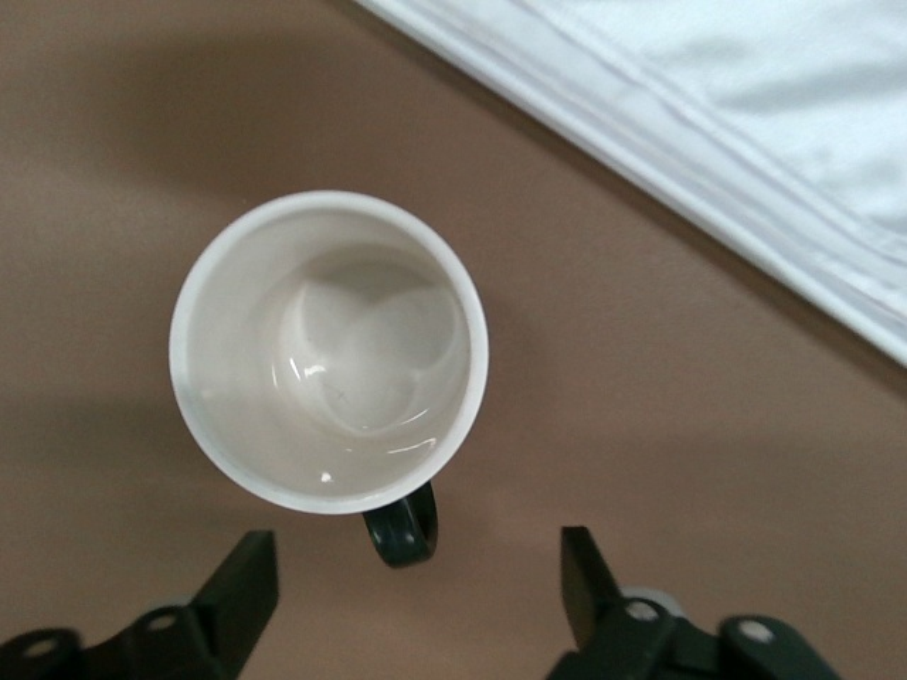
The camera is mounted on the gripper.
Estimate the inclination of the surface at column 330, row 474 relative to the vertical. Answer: About 0°
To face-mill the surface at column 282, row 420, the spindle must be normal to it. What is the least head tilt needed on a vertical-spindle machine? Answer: About 83°
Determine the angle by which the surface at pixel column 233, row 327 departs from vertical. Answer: About 3°
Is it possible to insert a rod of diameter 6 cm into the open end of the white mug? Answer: Yes
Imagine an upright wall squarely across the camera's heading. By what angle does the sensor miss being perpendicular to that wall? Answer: About 3°
